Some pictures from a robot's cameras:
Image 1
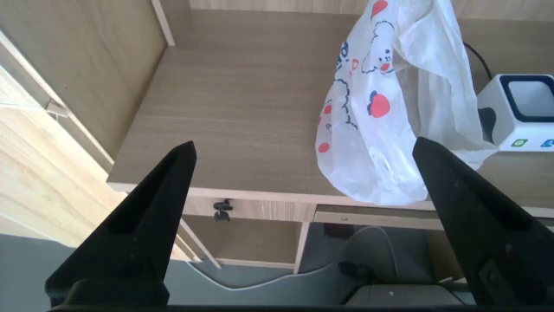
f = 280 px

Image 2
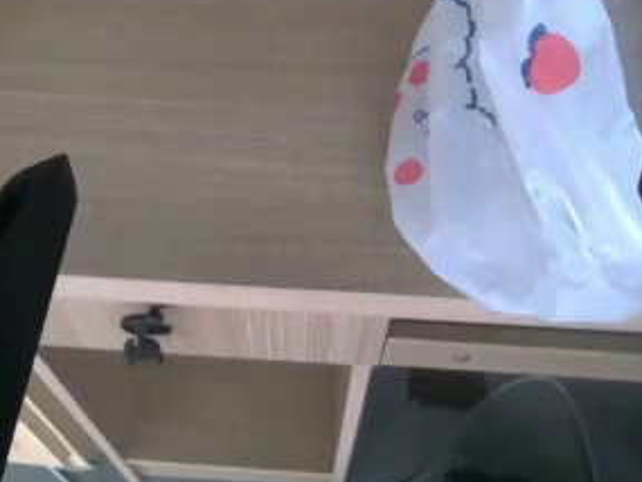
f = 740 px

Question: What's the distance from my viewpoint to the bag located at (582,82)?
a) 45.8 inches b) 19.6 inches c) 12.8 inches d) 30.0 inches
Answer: c)

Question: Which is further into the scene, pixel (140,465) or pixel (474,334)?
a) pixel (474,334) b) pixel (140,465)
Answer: b)

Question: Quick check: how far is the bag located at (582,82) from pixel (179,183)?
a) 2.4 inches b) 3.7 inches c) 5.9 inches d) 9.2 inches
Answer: d)

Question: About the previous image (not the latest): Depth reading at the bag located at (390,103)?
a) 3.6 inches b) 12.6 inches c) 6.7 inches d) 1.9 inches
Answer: b)

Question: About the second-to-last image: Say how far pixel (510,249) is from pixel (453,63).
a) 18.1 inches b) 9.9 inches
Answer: a)

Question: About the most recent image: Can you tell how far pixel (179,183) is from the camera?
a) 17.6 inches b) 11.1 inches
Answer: a)

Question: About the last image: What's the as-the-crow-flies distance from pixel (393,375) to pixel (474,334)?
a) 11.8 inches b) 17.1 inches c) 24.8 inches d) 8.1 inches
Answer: c)

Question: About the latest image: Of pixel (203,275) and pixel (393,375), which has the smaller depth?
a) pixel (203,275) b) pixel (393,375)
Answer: a)

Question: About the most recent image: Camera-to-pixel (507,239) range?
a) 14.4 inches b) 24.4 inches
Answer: a)

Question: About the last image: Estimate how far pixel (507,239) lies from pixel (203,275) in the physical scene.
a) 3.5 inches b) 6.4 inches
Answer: b)

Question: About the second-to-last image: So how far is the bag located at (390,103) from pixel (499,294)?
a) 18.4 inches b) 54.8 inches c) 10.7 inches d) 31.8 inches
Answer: c)

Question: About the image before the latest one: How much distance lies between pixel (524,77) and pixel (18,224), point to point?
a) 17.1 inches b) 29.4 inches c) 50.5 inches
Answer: c)

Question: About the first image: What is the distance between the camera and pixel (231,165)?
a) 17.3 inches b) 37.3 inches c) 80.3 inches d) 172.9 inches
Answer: a)

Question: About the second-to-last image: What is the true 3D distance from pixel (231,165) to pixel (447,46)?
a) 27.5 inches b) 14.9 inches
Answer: b)

